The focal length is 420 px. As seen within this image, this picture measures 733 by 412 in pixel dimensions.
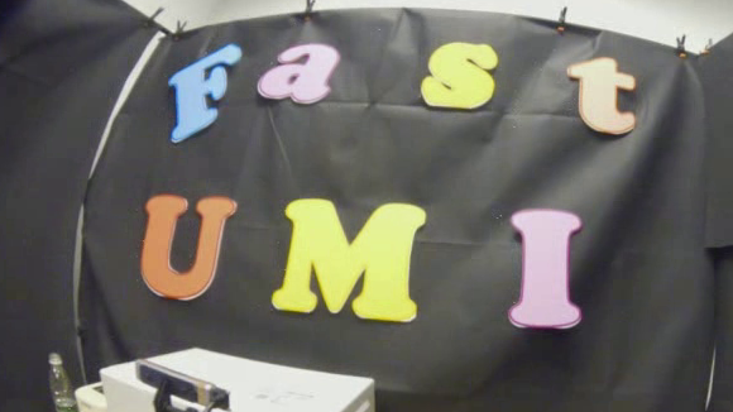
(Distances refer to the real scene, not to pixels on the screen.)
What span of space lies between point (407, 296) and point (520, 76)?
0.69 meters

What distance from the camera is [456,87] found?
99.8 centimetres

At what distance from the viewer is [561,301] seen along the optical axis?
76.3cm

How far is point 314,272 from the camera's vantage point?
3.118 feet

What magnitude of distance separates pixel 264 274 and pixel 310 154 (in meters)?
0.35

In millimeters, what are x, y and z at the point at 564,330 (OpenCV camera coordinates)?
(410, 298, 747)

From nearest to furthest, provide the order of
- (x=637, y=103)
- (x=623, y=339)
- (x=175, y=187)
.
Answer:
(x=623, y=339) → (x=637, y=103) → (x=175, y=187)

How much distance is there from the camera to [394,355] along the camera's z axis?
32.79 inches

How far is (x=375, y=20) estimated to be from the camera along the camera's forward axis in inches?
45.31

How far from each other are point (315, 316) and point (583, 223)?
2.155ft

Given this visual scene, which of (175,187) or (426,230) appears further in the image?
(175,187)

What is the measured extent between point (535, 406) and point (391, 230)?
0.55 metres

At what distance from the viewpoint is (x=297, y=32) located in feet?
3.97

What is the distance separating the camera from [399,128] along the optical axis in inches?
39.39

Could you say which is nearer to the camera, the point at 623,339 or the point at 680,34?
the point at 623,339

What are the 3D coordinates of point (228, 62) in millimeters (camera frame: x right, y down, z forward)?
(-485, -525, 1195)

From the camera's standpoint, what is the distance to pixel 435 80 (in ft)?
3.35

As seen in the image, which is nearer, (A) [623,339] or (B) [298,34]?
(A) [623,339]

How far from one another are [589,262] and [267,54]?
3.749 ft

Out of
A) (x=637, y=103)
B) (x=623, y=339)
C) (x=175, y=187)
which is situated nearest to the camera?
(x=623, y=339)

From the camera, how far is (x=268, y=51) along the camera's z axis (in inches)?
47.12

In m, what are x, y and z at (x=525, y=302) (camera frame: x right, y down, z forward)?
(0.330, 0.230, 0.785)

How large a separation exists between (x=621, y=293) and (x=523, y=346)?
262 mm
